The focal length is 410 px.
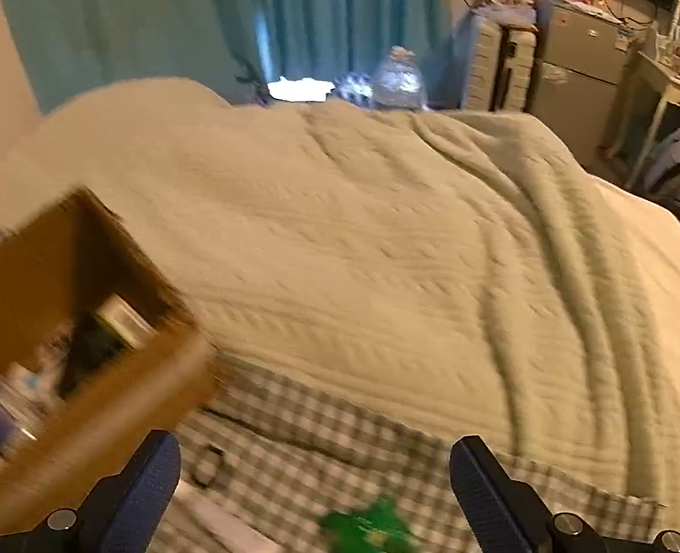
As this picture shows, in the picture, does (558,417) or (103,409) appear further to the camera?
(558,417)

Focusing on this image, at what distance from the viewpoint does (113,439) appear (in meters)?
0.26

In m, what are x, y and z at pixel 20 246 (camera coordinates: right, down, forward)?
(-0.327, -0.043, 0.328)

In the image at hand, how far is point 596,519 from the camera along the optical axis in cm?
28.1

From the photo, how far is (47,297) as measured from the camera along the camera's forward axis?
37.3 centimetres

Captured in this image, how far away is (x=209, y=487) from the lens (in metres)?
0.30

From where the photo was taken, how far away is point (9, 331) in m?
0.35

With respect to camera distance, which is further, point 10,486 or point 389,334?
point 389,334

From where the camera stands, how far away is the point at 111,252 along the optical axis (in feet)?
1.30

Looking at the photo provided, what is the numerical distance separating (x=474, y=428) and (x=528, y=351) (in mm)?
111

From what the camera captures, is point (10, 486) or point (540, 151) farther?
point (540, 151)

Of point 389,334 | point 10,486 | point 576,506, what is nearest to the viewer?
point 10,486

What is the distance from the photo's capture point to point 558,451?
341 mm

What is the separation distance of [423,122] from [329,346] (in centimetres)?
41.8

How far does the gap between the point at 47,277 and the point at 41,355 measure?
0.313ft

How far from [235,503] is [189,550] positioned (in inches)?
2.43

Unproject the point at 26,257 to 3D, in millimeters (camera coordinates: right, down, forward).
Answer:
(-327, -32, 338)

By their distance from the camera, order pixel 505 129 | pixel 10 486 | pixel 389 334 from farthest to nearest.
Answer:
pixel 505 129
pixel 389 334
pixel 10 486

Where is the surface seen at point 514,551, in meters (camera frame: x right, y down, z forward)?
(0.041, 0.060, 0.071)

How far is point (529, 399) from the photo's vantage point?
368 mm

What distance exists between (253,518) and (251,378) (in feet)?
0.44

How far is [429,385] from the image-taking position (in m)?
0.38

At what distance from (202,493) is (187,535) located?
42 millimetres
